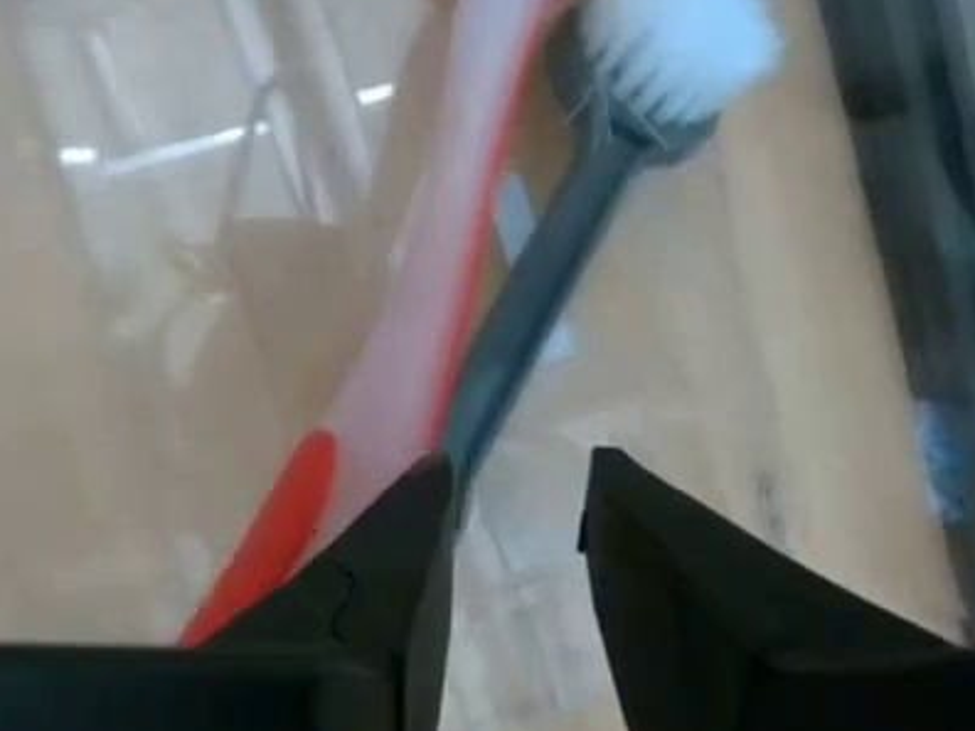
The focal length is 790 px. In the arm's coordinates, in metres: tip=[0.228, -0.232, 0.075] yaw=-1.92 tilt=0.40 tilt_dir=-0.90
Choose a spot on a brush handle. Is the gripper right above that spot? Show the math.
Brush handle: pixel (525, 308)
Going straight down, the gripper lands at: (404, 417)
Gap right in the image: about 0.020 m
Gap up in the image: about 0.026 m
Image right, in the arm's axes = (cos(yaw), sin(yaw)) = (cos(-1.92), sin(-1.92)) = (-0.342, -0.940)
Image up, in the arm's axes = (-sin(yaw), cos(yaw)) = (0.940, -0.342)
Move = gap right * image right + gap up * image up = 0.020 * (-0.342, -0.940) + 0.026 * (0.940, -0.342) = (0.018, -0.028) m
Target = tip + move = (0.228, -0.232) + (0.018, -0.028) = (0.246, -0.260) m
Length of the move = sqrt(0.018^2 + (-0.028)^2) = 0.033 m
Lined up (within 0.02 m)? 0.033 >= 0.02, so no
